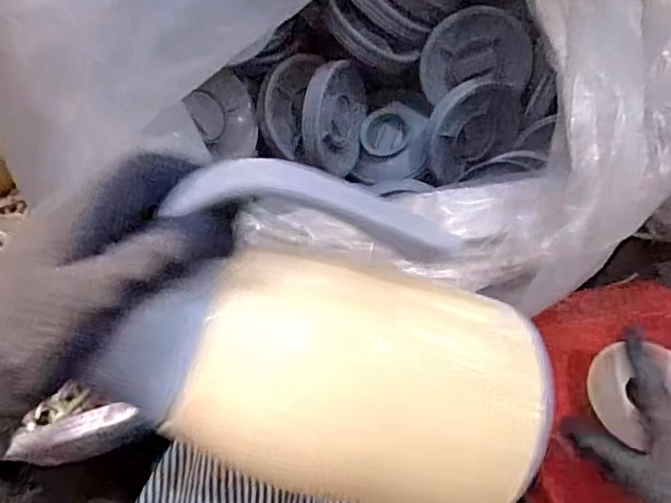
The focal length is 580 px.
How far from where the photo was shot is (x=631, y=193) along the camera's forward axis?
0.475 metres

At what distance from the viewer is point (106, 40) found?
462 millimetres

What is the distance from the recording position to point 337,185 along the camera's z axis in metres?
0.278

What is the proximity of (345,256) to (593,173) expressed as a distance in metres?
0.224

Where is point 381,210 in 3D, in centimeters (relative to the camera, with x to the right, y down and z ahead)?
(2.2, -2.0, 28.4)

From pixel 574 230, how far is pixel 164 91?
36.6 cm

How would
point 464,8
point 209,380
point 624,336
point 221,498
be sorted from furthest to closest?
point 464,8 → point 624,336 → point 221,498 → point 209,380

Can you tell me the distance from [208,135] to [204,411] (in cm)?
46.0

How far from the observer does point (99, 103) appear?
0.472 metres

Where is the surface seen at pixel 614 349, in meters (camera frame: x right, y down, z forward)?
(0.249, 0.088, 0.518)

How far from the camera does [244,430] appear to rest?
0.928 feet

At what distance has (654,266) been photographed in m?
1.058

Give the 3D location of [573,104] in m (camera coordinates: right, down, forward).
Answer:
(0.194, -0.120, 0.472)

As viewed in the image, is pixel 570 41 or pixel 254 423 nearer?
pixel 254 423

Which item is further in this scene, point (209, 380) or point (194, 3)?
point (194, 3)

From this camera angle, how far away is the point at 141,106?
0.485 metres

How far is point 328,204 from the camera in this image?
0.911ft

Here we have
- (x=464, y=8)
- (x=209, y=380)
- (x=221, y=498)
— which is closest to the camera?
(x=209, y=380)

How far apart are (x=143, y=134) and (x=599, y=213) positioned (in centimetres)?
38.9

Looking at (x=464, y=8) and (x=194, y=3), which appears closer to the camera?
(x=194, y=3)

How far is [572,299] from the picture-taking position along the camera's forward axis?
58.1 centimetres

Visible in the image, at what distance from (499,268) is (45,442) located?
0.429 meters

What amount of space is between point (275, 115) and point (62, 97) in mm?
280
